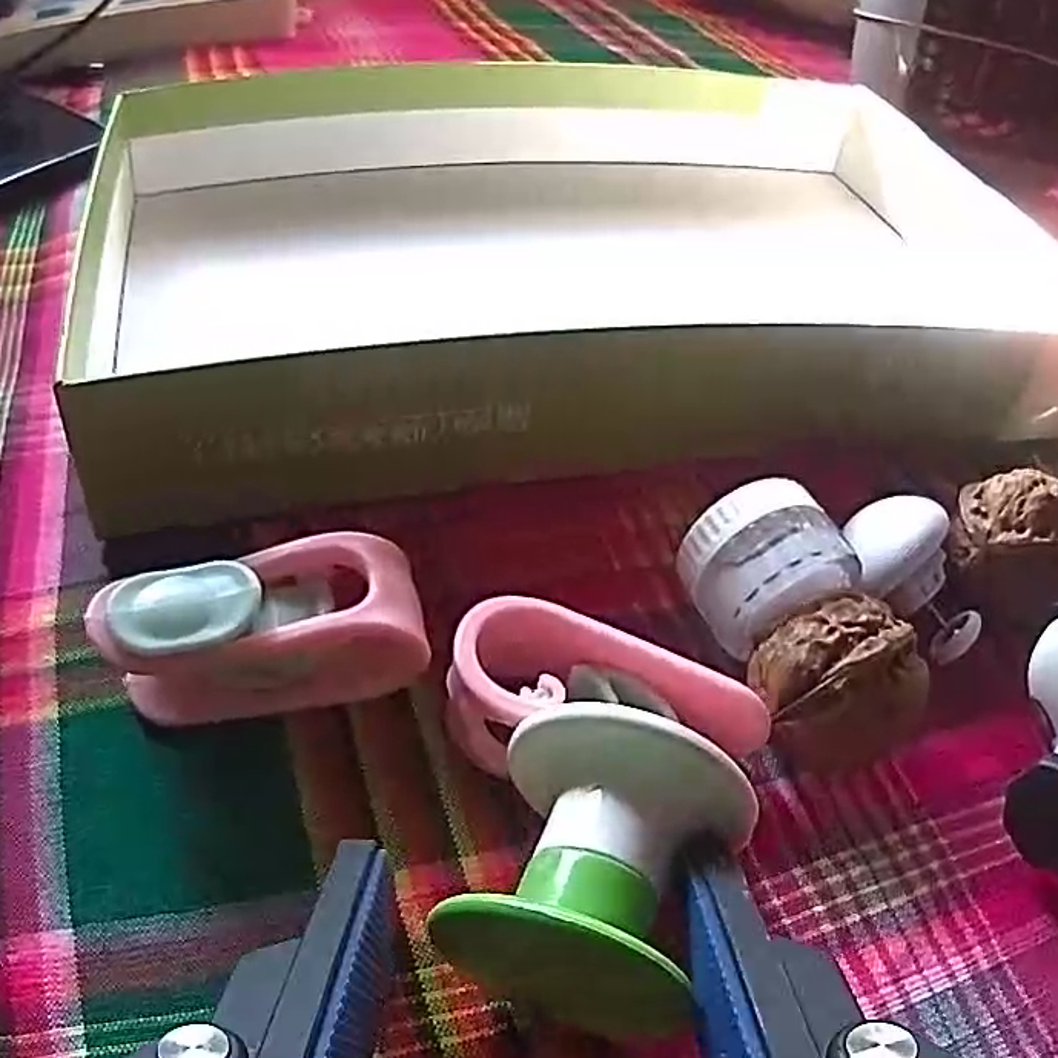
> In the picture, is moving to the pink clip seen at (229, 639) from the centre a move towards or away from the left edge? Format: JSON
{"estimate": "towards"}
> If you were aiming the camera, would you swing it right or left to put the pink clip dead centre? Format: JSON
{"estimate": "left"}
